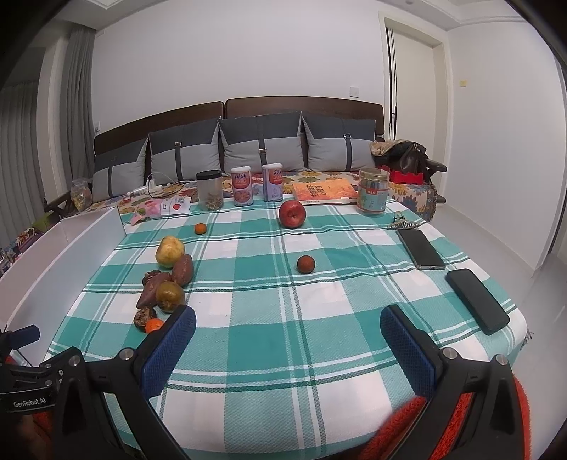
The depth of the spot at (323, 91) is 145 cm.
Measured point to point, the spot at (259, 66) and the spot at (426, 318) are 188 cm apart.
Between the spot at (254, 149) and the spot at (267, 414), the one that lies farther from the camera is the spot at (254, 149).
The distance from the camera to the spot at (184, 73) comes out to 121 cm.
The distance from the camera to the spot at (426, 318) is 27 cm.
